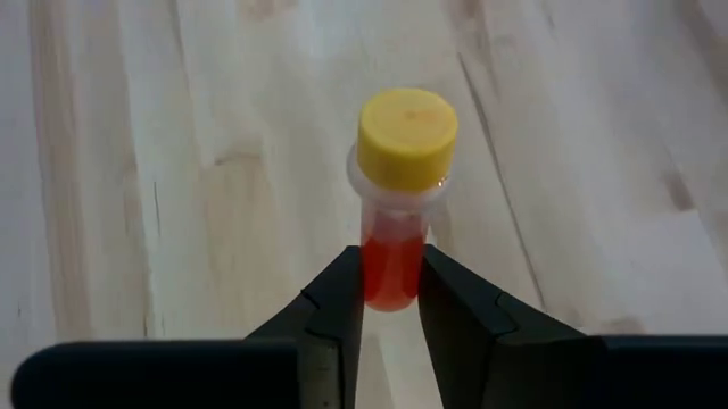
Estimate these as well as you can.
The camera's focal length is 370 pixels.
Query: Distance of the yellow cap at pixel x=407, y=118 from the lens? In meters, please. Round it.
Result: The yellow cap at pixel x=407, y=118 sits about 0.06 meters away.
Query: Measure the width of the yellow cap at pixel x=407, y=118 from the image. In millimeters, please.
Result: 15 millimeters or so.
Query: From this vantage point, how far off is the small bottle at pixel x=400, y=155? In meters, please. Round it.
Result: Around 0.06 meters.
